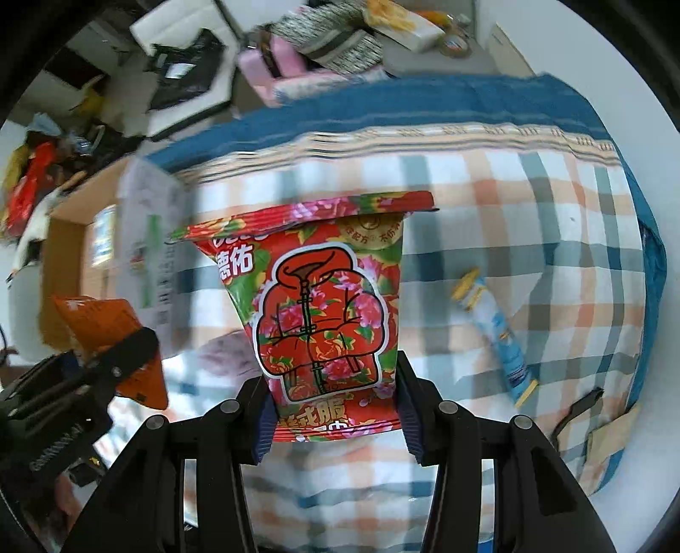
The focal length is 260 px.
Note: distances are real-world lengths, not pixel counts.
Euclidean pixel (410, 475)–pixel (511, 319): 19 cm
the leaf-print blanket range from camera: No leaf-print blanket visible
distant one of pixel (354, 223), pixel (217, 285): Pixel (217, 285)
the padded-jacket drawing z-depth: 8 cm
